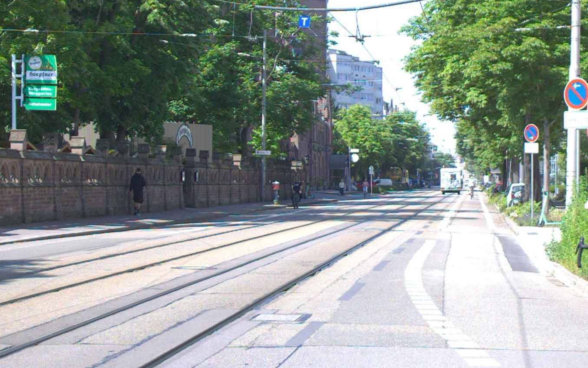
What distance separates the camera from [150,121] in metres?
70.1

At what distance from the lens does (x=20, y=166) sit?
44.5 metres

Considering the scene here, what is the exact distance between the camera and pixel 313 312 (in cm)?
1685

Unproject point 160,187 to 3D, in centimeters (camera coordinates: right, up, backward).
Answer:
(-561, -14, -6297)

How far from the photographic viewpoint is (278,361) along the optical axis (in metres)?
12.4

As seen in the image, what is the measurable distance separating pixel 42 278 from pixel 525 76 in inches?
1192

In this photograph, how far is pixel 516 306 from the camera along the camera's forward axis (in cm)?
1785

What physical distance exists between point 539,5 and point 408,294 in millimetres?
32563

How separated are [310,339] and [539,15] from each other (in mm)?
38326

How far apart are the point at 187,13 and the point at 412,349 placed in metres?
59.0

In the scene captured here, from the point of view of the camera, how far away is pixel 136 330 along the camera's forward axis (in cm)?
1474

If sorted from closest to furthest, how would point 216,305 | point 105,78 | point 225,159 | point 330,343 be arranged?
1. point 330,343
2. point 216,305
3. point 105,78
4. point 225,159

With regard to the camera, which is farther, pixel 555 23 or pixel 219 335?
pixel 555 23

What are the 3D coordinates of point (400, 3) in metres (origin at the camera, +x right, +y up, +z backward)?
(3.06, 5.12, -42.65)

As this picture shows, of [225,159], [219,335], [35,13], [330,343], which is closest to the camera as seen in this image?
[330,343]

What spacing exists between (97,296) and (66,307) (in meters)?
1.40

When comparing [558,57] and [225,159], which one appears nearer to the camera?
[558,57]

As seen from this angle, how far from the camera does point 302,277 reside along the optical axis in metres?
22.5

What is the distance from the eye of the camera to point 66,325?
600 inches

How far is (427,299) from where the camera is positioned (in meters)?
18.6

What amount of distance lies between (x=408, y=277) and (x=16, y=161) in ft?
77.7

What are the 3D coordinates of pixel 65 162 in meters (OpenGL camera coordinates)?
(-7.49, 0.70, -48.91)

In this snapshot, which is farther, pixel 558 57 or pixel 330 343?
pixel 558 57
